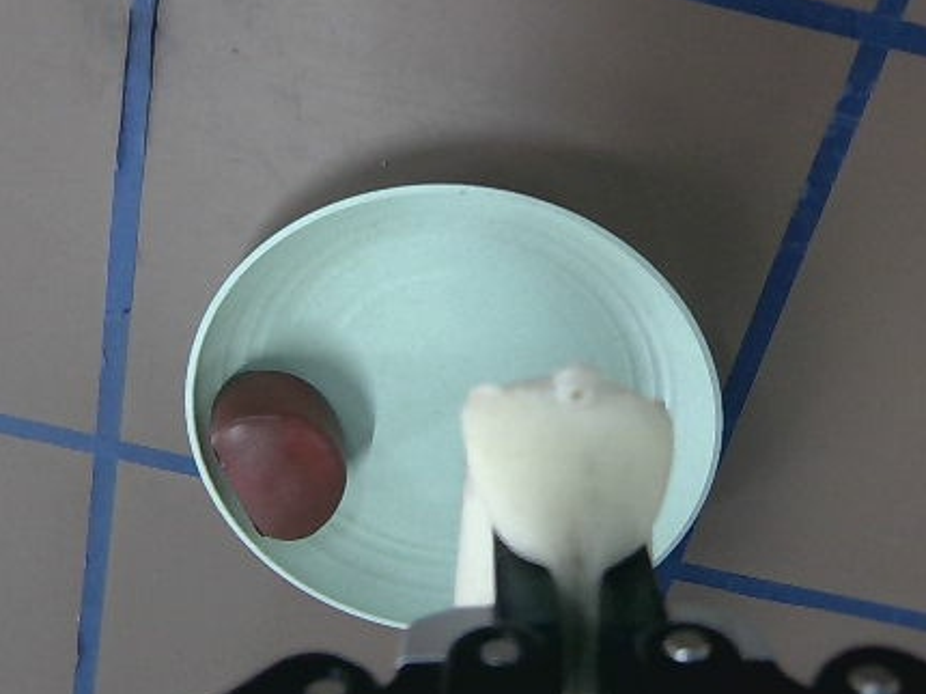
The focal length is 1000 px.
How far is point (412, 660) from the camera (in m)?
0.120
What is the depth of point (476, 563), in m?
0.159
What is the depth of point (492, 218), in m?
0.355
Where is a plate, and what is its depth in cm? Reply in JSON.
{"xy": [401, 298], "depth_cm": 37.4}
